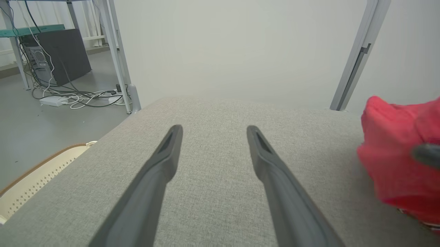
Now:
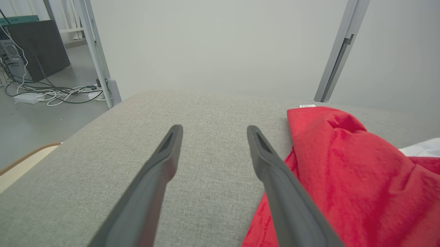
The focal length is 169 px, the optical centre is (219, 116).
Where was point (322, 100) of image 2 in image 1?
[338, 108]
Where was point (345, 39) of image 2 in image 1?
[362, 48]
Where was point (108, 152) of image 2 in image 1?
[138, 153]
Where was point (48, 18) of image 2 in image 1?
[73, 26]
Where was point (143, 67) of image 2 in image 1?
[162, 74]
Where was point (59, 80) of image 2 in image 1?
[81, 85]
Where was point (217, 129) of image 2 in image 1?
[237, 134]
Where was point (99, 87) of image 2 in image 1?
[119, 92]
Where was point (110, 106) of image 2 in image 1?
[128, 110]
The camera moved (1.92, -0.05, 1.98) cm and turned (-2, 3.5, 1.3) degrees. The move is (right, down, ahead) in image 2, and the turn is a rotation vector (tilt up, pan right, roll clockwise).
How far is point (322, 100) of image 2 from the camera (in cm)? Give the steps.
Match in image 1: (338, 108)
Lens distortion: small
Without the rotation = (338, 108) rotated by (2, -3.5, -1.3) degrees = (323, 100)
Parallax in x = 323 - 322 = 1 px, too small to triangulate
Depth: about 71.5 cm
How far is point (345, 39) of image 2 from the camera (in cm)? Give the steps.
Match in image 1: (362, 48)
Lens distortion: too large to triangulate
Depth: about 59.1 cm
